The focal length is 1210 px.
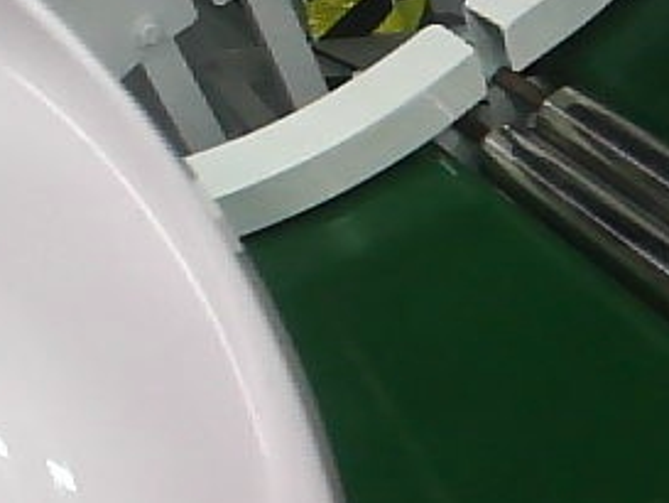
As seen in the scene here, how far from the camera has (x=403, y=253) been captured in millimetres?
602

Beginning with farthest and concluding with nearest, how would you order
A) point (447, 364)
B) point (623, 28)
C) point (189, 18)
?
point (189, 18) → point (623, 28) → point (447, 364)

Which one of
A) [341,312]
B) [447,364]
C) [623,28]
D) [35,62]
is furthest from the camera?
[623,28]

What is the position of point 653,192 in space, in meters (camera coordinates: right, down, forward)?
(0.151, -0.028, 0.575)

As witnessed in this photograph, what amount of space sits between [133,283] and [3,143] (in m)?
0.023

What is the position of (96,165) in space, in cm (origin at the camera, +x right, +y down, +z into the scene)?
(-2.7, -1.0, 14.2)

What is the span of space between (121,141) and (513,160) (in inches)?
19.76

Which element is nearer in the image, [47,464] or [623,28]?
[47,464]

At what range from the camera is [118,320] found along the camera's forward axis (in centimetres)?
14.4

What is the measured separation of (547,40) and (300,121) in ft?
0.445

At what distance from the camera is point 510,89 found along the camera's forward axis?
0.646 meters

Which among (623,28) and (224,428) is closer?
(224,428)

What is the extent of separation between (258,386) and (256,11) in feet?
3.403

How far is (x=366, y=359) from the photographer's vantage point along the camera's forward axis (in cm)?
56.2

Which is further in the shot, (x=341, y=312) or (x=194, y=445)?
(x=341, y=312)

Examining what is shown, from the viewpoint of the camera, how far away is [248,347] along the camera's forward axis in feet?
0.452

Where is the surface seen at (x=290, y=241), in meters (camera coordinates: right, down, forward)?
(-0.023, -0.005, 0.634)

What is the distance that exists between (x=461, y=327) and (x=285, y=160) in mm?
133

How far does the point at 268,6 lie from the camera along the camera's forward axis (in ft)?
3.763

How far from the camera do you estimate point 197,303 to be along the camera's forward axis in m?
0.140

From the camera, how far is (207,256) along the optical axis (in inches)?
5.40

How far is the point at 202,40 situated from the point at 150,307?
3.389ft

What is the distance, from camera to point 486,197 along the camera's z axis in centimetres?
60.9
